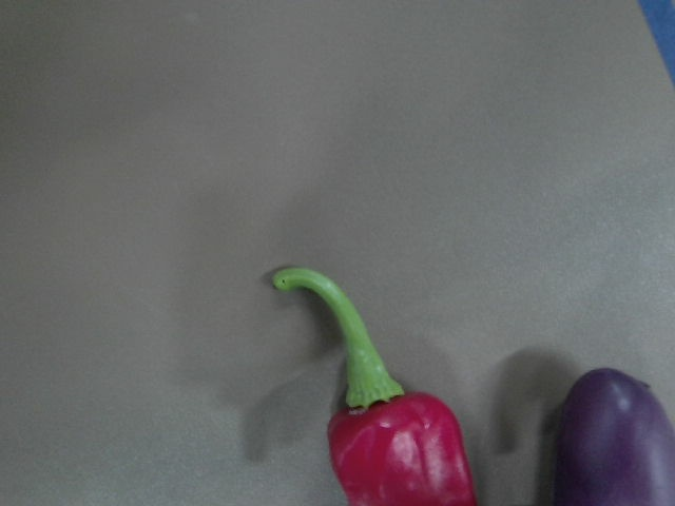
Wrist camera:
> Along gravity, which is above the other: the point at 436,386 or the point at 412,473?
It's the point at 412,473.
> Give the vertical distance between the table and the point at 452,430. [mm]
Its height is 23mm.
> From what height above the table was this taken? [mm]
The camera is at 163mm.
